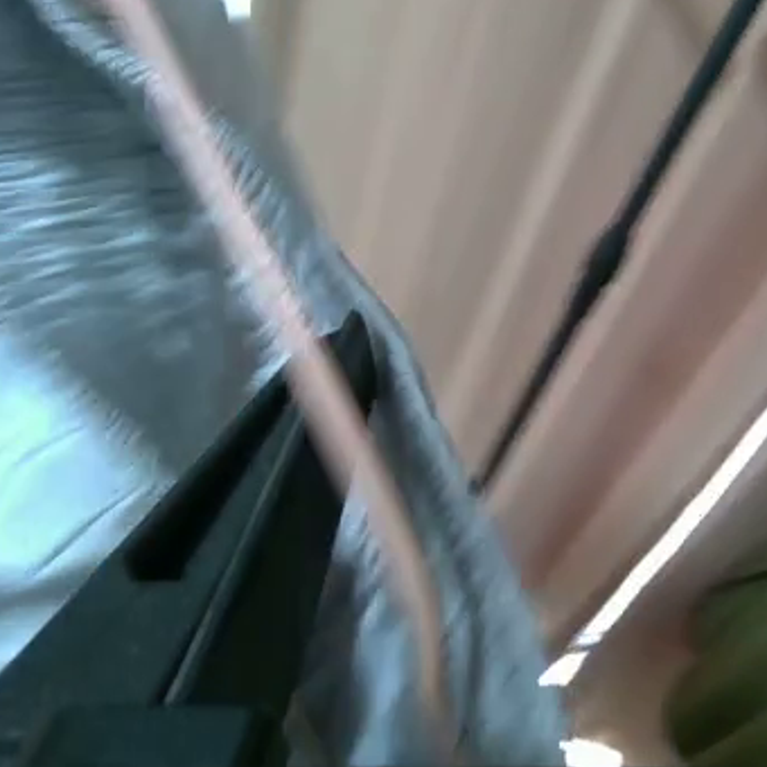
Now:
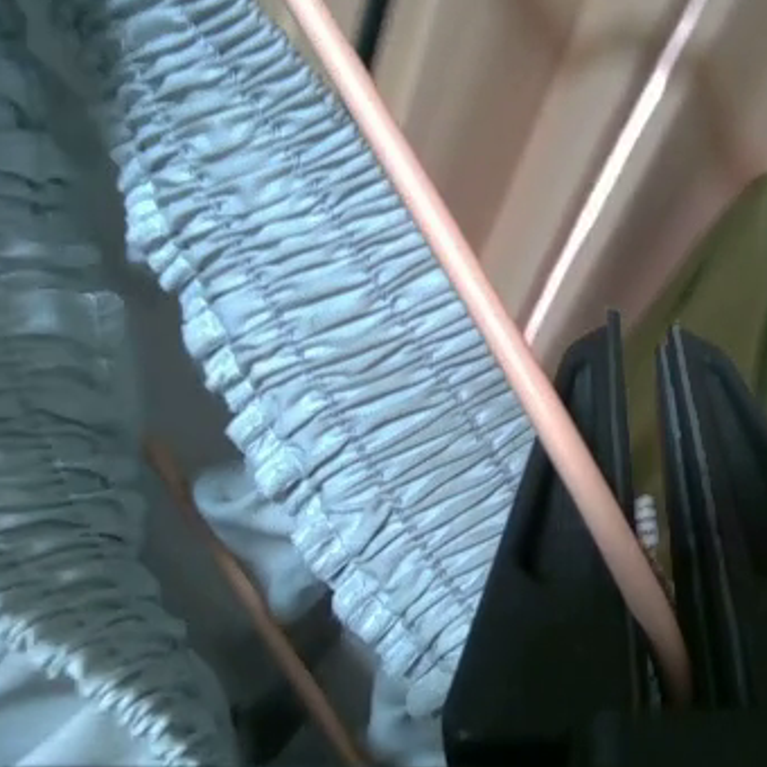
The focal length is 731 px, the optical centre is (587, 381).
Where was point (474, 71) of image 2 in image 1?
[746, 184]
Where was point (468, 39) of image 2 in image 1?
[746, 154]
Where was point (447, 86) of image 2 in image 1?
[715, 194]
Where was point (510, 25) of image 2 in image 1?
out of view
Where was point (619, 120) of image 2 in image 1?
out of view
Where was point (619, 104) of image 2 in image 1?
out of view
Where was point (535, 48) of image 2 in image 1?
out of view
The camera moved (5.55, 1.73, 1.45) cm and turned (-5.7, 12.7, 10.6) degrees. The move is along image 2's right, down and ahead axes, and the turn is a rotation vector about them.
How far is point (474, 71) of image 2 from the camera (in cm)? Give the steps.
Same point in image 1: (746, 184)
Lens distortion: small
Without the rotation = (746, 184) rotated by (5.7, -12.7, -10.6) degrees = (539, 96)
Disparity in x = 539 - 474 = 65 px
Pixels from centre = 539 - 587 = -48 px
Depth = (focal length * move right - pixels from centre * move ahead) / disparity = (731 * 5.55 - (-48) * 1.45) / 65 = (4057.05 - (-69.6)) / 65 = 4126.65 / 65 = 63.5 cm
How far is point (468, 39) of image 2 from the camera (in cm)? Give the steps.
Same point in image 1: (746, 154)
Lens distortion: small
Without the rotation = (746, 154) rotated by (5.7, -12.7, -10.6) degrees = (533, 65)
Disparity in x = 533 - 468 = 65 px
Pixels from centre = 533 - 587 = -54 px
Depth = (focal length * move right - pixels from centre * move ahead) / disparity = (731 * 5.55 - (-54) * 1.45) / 65 = (4057.05 - (-78.3)) / 65 = 4135.35 / 65 = 63.6 cm
